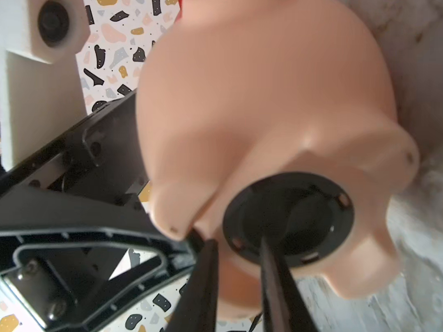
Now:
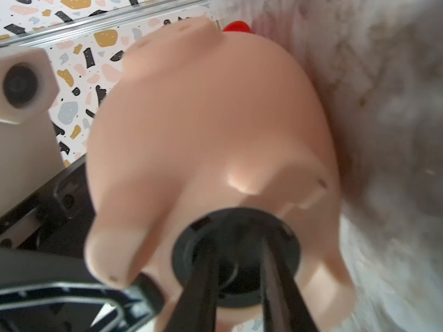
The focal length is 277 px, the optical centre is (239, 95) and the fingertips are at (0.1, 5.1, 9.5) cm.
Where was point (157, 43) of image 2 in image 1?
out of view
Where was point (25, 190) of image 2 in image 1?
[50, 134]
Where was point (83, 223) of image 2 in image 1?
[108, 172]
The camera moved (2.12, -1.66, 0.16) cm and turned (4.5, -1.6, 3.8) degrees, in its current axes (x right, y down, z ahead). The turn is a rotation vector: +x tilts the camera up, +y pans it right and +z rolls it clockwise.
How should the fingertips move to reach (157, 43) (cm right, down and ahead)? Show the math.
In image 1: out of view, so can't triangulate
Estimated depth ≈ 9.5 cm
Right of the camera = (x - centre x) · depth / focal length = (157 - 239) · 9.5 / 277 = -2.8 cm
Down from the camera = (y - centre y) · depth / focal length = (43 - 95) · 9.5 / 277 = -1.8 cm
From the fingertips = (right, down, depth) - fingertips = (-2.8, -1.8, 9.5) - (0.1, 5.1, 9.5) = (-2.9, -6.9, 0.0) cm
If I closed now, would that point be between the fingertips? no
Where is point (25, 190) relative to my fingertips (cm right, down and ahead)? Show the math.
In image 1: (50, 134)
Lens distortion: small
With the camera's turn undone = (50, 134) rotated by (-4.5, 1.6, -3.8) degrees = (62, 168)
Shift in x = 62 - 25 = 37 px
Pixels from centre = 62 - 239 = -177 px
Depth = (focal length · move right - pixels from centre · move ahead) / shift = (277 · 2.12 - (-177) · 0.16) / 37 = (587.24 - (-28.32)) / 37 = 615.56 / 37 = 16.6 cm
Right of the camera ≈ -12.8 cm
Down from the camera ≈ 5.3 cm
From the fingertips = (right, down, depth) - fingertips = (-12.8, 5.3, 16.6) - (0.1, 5.1, 9.5) = (-12.9, 0.2, 7.1) cm
If I closed now, would that point be between the fingertips? no
